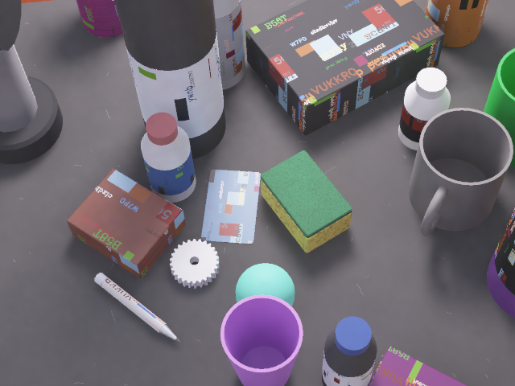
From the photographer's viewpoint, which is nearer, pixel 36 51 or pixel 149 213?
pixel 149 213

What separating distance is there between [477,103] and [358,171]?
0.532 feet

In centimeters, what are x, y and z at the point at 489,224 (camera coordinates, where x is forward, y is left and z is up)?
(92.3, -23.8, -3.3)

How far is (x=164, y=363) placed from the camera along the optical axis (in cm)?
85.8

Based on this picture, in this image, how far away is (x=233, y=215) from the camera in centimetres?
93.6

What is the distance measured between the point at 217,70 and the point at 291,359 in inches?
11.85

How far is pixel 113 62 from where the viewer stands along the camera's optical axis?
41.10 inches

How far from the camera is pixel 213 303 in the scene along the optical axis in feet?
2.91

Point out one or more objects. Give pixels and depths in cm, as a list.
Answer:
- box (340, 55): 97.0 cm
- marker (134, 305): 87.6 cm

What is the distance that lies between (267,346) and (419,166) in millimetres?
229

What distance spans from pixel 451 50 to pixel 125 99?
379 millimetres

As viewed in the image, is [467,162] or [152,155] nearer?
[152,155]

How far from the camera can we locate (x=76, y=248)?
36.31 inches

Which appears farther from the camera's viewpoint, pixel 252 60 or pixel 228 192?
pixel 252 60

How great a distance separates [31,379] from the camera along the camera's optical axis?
853mm

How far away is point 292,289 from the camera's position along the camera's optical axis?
0.85 m

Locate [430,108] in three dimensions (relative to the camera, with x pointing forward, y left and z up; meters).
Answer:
(0.910, -0.175, 0.086)

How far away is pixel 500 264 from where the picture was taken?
0.84 meters
